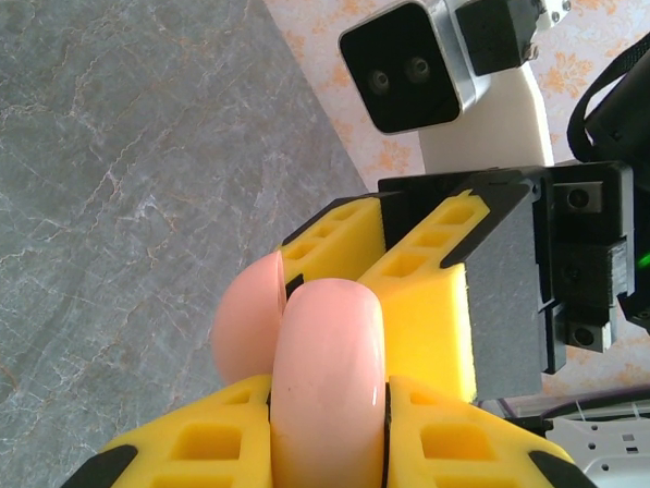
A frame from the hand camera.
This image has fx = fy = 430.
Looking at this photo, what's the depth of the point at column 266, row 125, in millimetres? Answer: ~460 millimetres
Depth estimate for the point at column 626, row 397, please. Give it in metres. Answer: ~0.695 metres
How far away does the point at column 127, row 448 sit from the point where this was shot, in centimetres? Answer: ~6.3 centimetres
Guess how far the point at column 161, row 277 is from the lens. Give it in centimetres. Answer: ~29.3 centimetres
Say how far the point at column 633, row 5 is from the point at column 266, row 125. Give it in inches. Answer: ~17.0 inches
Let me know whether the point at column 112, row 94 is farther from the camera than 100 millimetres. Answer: Yes
